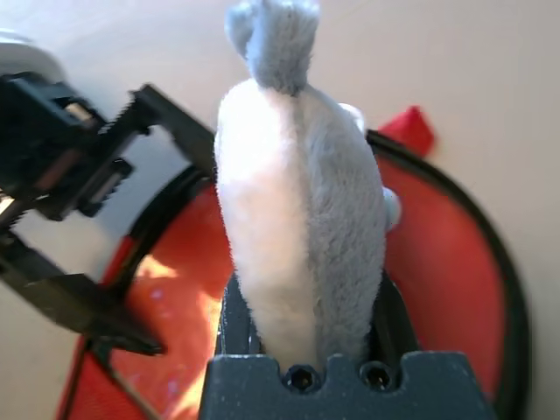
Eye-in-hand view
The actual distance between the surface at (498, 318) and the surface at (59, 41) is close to 0.320 meters.
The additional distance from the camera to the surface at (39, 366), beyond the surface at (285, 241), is 0.104 meters.
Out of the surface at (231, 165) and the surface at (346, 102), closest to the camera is the surface at (231, 165).
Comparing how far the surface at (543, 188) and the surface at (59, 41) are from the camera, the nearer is the surface at (543, 188).
